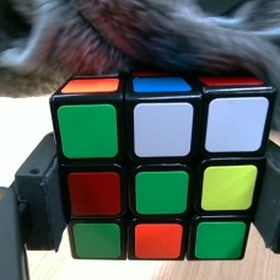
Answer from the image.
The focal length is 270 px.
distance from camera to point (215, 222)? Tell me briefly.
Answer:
I'd estimate 87 millimetres.
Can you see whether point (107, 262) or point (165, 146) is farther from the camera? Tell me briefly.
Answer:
Point (107, 262) is further.
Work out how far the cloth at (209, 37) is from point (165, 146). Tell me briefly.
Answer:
I get 33 millimetres.
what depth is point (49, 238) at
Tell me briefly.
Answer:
Its depth is about 76 millimetres.
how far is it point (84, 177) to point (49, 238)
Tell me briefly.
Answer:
Roughly 20 millimetres.
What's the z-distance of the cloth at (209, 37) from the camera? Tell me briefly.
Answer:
About 77 millimetres from the camera.
